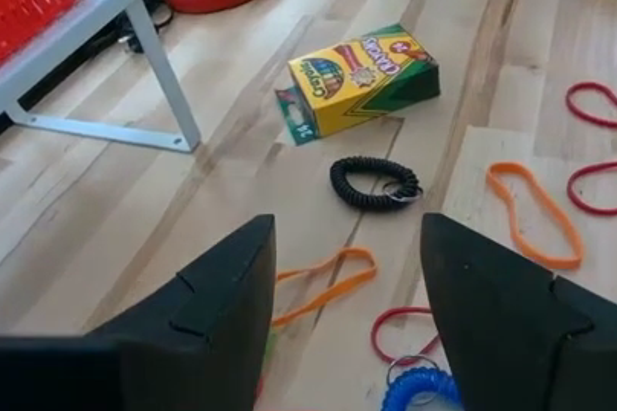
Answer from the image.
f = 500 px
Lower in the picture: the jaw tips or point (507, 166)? In the picture, the jaw tips appear lower than point (507, 166).
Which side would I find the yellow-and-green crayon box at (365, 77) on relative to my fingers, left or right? Right, judging by the image.
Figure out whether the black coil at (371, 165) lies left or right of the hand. Right, I think.
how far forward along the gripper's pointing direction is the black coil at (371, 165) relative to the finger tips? That'd be 20.3 centimeters.
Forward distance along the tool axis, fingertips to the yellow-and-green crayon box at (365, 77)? 25.9 centimeters ahead.
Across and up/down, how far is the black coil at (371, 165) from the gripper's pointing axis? The gripper should go 3.2 centimeters to the right and 6.7 centimeters down.
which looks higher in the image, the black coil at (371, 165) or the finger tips The black coil at (371, 165) is higher in the image.
